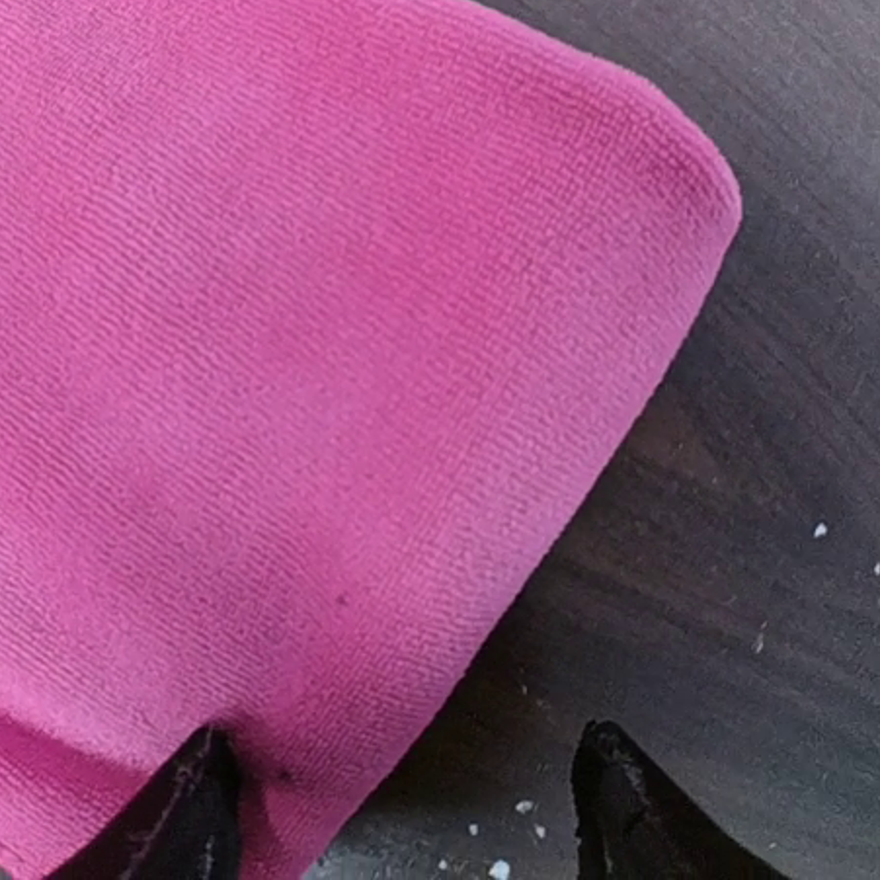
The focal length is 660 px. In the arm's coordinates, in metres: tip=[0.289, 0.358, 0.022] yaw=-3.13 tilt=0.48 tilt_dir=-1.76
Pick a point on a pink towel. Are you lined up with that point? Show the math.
Pink towel: at (227, 293)
Where the gripper would land: (405, 754)
Error right in the picture ≈ -0.026 m
Error up in the picture ≈ 0.072 m
Picture right, in the arm's axes = (cos(yaw), sin(yaw)) = (cos(-3.13), sin(-3.13)) = (-1.000, -0.012)
Picture up, in the arm's axes = (-sin(yaw), cos(yaw)) = (0.012, -1.000)
Move = error right × picture right + error up × picture up = -0.026 × (-1.000, -0.012) + 0.072 × (0.012, -1.000) = (0.027, -0.072) m
Target = tip + move = (0.289, 0.358) + (0.027, -0.072) = (0.316, 0.286) m
Distance to move = √(0.027² + (-0.072)²) = 0.077 m
Lined up (within 0.02 m)? 0.077 ≥ 0.02, so no
